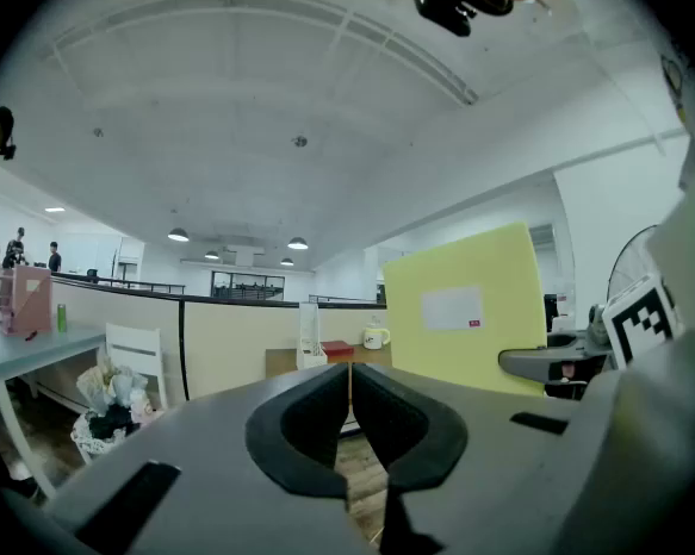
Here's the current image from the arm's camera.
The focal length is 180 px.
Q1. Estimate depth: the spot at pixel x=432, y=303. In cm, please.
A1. 25.3

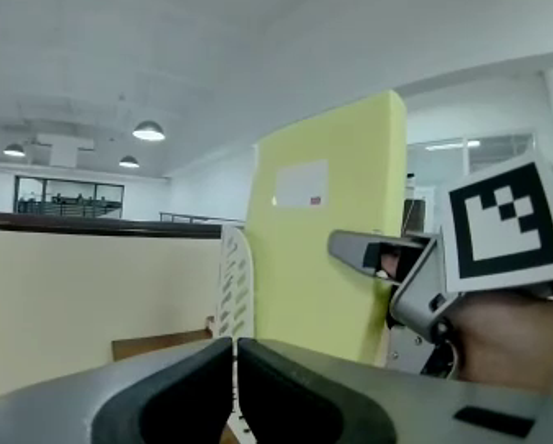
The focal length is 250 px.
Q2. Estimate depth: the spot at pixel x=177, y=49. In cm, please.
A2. 298.3

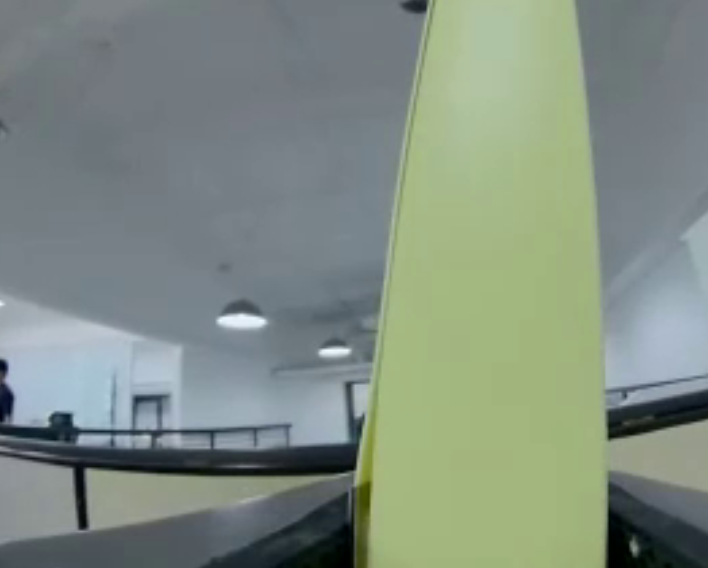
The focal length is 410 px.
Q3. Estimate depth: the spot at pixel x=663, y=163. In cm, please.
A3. 246.2

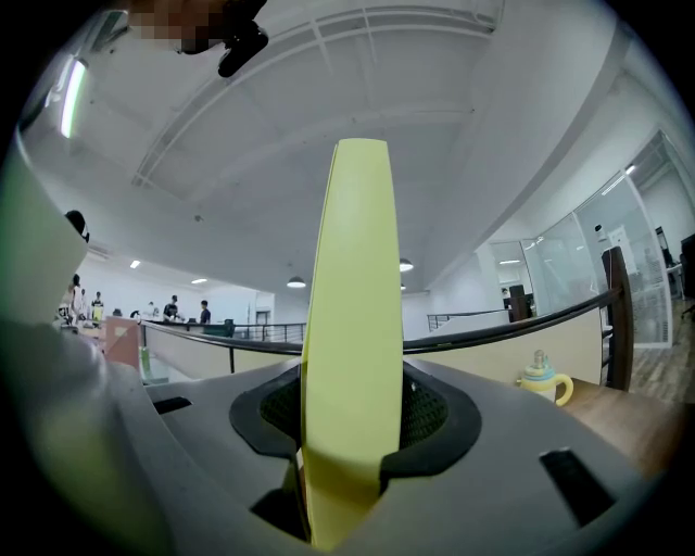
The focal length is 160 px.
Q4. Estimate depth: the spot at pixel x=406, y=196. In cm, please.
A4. 320.8

